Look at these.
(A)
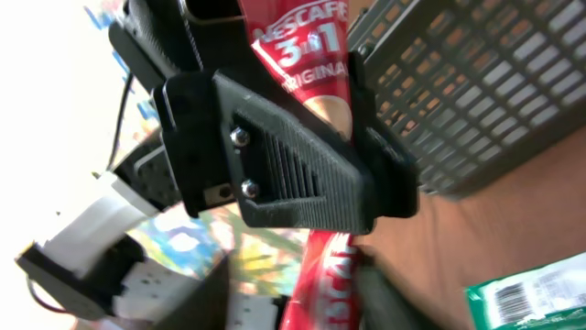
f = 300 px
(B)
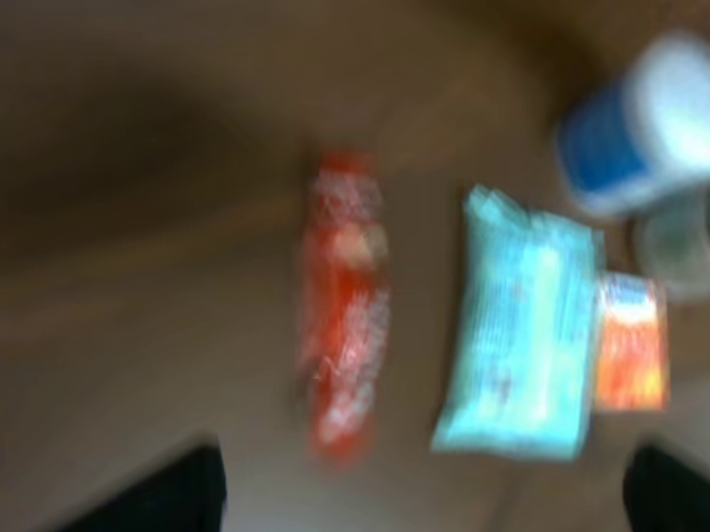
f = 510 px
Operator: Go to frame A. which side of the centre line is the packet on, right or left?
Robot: right
